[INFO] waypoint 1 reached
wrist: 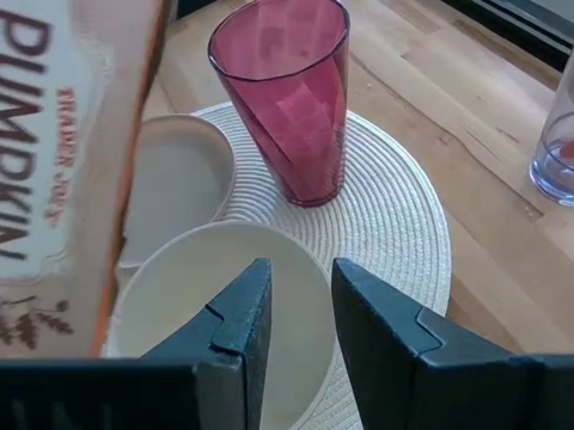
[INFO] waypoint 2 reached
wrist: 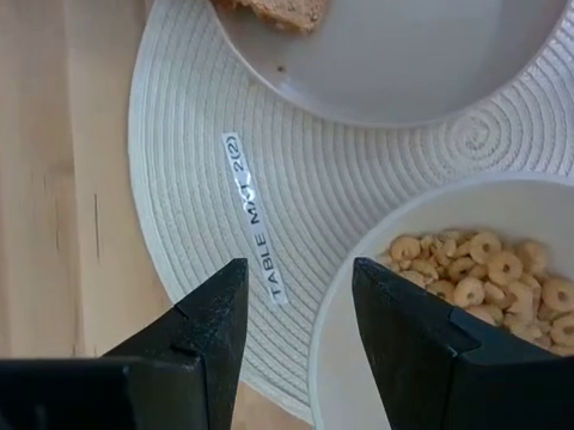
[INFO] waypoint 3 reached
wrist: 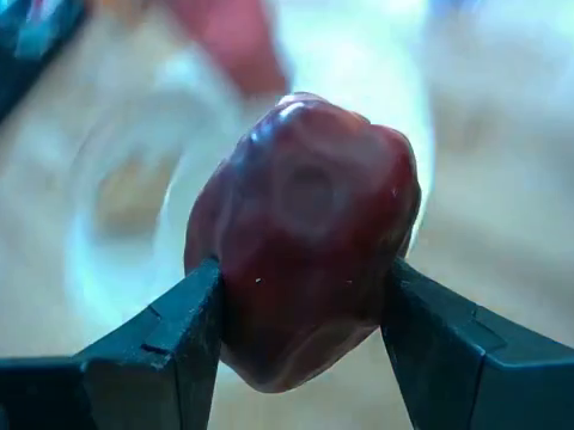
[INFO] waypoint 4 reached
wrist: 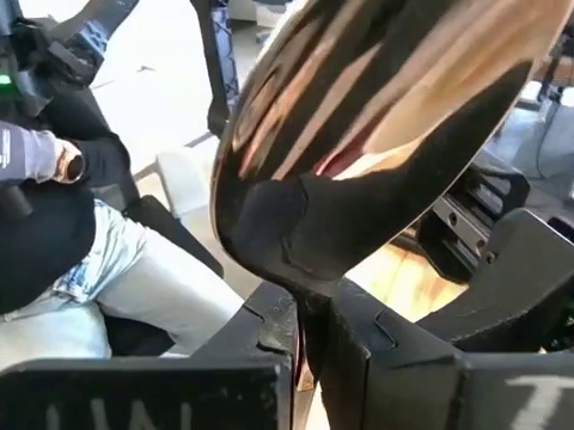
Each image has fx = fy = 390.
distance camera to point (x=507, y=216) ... 12 cm.
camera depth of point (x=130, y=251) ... 73 cm.
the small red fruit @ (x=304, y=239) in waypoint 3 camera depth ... 8 cm.
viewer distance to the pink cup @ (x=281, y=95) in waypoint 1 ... 23 cm.
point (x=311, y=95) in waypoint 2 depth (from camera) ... 21 cm.
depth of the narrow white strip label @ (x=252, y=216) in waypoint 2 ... 21 cm.
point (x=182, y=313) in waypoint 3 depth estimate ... 7 cm.
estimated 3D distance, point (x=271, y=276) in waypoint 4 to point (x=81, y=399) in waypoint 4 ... 5 cm.
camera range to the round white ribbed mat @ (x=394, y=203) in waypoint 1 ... 34 cm.
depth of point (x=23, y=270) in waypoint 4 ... 63 cm.
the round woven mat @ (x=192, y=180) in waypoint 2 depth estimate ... 21 cm.
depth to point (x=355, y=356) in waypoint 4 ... 7 cm.
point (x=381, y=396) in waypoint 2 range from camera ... 9 cm.
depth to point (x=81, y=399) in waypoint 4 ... 3 cm.
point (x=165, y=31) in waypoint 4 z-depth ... 195 cm.
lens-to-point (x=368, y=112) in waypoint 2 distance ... 21 cm.
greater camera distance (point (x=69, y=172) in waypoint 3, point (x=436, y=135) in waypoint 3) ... Point (x=69, y=172) in waypoint 3.
